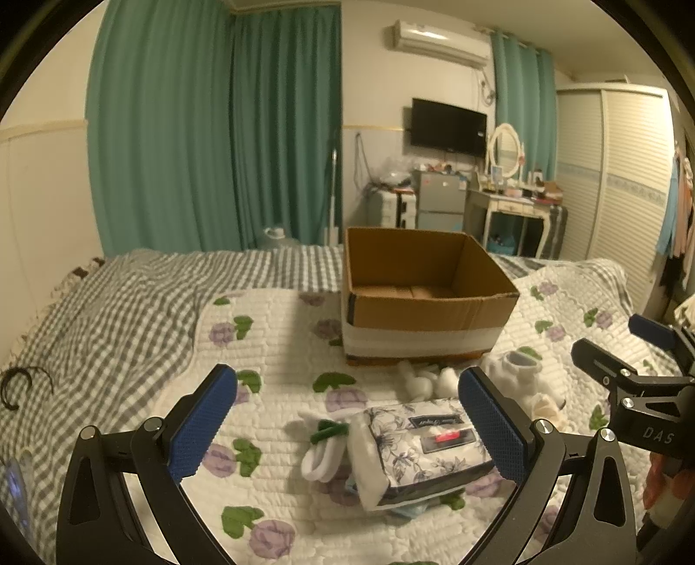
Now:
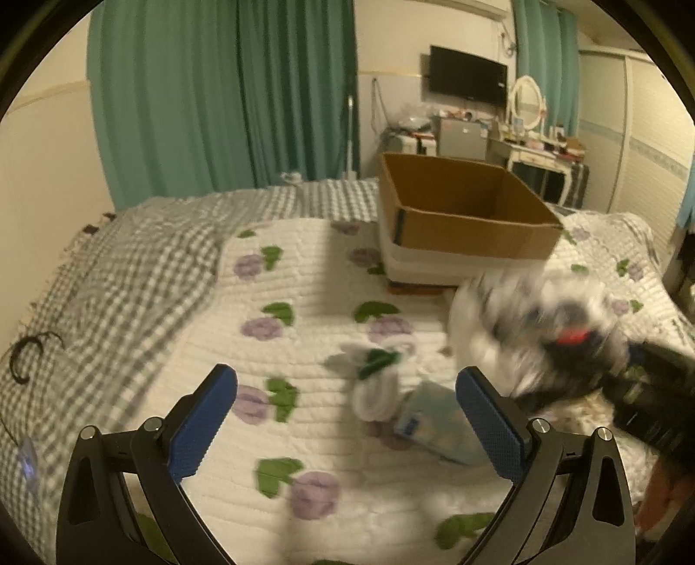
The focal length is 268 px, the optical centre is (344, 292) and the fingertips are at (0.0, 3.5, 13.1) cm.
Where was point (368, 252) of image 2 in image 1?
[331, 324]
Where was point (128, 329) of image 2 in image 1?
[113, 382]
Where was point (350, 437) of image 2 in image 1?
[304, 493]
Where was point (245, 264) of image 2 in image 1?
[219, 331]
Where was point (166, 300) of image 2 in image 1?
[148, 360]
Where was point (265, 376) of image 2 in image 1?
[232, 437]
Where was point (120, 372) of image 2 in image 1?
[107, 421]
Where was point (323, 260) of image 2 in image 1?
[288, 332]
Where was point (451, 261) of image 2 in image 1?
[402, 337]
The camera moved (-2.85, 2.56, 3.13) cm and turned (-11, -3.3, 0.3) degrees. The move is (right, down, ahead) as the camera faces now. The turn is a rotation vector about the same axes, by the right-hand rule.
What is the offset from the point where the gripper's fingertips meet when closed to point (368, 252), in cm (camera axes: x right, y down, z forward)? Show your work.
Match in image 1: (331, 324)
Lens distortion: small
Corrected for the turn = (331, 324) rotated by (11, 3.3, -0.3) degrees = (347, 272)
Shift in x = 347 - 368 = -21 px
Pixels from centre = 347 - 344 = 3 px
Depth = (focal length * move right - pixels from centre * move ahead) / shift = (268 * (-2.85) - 3 * 3.13) / (-21) = (-763.8 - 9.39) / (-21) = -773.19 / (-21) = 36.8 cm
Right of the camera = (x - centre x) * depth / focal length = (368 - 344) * 36.8 / 268 = 3.3 cm
Down from the camera = (y - centre y) * depth / focal length = (252 - 292) * 36.8 / 268 = -5.5 cm
From the fingertips = (right, down, depth) - fingertips = (3.3, -5.5, 36.8) - (0.0, 3.5, 13.1) = (3.3, -9.0, 23.7) cm
Would the fingertips close on that exact spot? no
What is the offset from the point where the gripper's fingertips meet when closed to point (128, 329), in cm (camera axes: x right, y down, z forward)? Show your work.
Match in image 1: (113, 382)
Lens distortion: too large to triangulate
Depth by eye: about 23.0 cm
Right of the camera: about -24.6 cm
Down from the camera: about 4.2 cm
From the fingertips = (right, down, depth) - fingertips = (-24.6, 4.2, 23.0) - (0.0, 3.5, 13.1) = (-24.6, 0.7, 9.9) cm
Would the fingertips close on that exact spot? no
